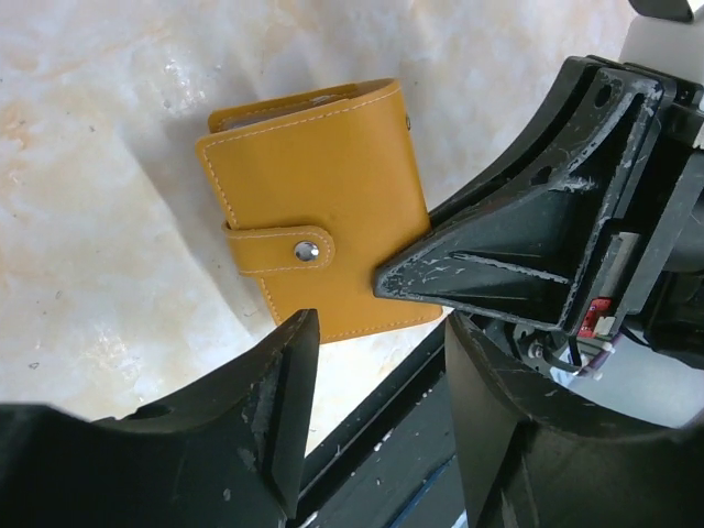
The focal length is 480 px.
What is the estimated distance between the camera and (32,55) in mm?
170

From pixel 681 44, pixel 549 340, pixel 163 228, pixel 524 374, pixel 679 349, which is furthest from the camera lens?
pixel 549 340

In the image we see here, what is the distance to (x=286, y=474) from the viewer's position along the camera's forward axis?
100mm

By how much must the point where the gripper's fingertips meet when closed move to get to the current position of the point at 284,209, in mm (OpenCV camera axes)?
(-34, -40, 34)

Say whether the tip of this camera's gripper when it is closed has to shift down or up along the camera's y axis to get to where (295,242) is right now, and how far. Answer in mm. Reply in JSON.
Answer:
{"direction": "up", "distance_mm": 28}

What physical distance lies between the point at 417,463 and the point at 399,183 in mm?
222

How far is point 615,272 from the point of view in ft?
0.568

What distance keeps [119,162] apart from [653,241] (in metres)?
0.203

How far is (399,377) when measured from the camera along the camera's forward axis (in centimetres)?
30.6

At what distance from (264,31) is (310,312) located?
0.453ft

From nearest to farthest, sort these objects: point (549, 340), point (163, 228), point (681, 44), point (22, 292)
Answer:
point (681, 44) → point (22, 292) → point (163, 228) → point (549, 340)

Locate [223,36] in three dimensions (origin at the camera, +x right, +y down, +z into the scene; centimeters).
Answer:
(-5.4, -9.6, 20.4)

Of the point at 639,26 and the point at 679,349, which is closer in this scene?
the point at 639,26

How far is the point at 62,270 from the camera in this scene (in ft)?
0.613

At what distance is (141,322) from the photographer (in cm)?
20.7

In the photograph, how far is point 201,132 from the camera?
0.677 feet

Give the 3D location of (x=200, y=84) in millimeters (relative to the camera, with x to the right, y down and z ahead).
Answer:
(-63, -76, 202)

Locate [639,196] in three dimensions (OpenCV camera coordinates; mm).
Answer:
(107, -25, 169)

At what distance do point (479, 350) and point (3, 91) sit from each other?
0.584ft

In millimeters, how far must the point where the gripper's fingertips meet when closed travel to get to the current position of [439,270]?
56

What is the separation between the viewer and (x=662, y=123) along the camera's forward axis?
0.495 feet

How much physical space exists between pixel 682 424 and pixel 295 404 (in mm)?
703

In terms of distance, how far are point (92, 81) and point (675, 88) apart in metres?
0.205

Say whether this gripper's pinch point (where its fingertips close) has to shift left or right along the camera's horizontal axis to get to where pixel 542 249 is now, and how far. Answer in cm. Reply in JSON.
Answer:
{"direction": "right", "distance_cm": 7.0}

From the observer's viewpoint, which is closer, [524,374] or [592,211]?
[524,374]

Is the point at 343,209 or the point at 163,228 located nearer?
the point at 343,209

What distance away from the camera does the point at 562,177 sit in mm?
163
